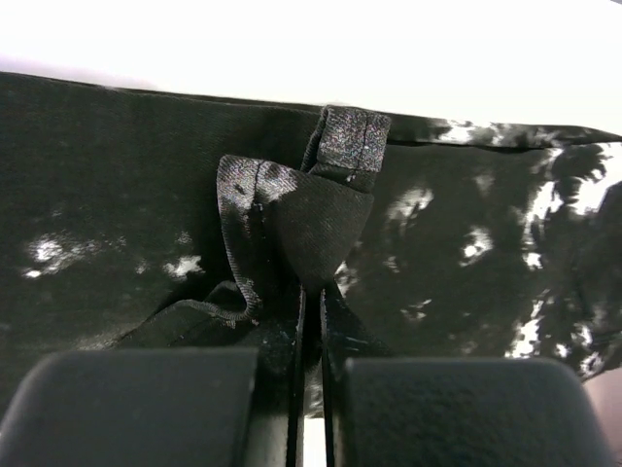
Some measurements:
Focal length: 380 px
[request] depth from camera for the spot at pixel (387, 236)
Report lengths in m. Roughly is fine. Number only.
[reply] 0.25
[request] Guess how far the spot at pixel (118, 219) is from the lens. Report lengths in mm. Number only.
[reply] 191
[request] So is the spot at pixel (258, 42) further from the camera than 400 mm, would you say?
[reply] no
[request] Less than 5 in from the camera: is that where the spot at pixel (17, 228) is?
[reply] no
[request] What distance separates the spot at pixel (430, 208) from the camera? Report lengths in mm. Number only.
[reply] 256
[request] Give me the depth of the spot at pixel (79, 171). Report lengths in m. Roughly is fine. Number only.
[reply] 0.18
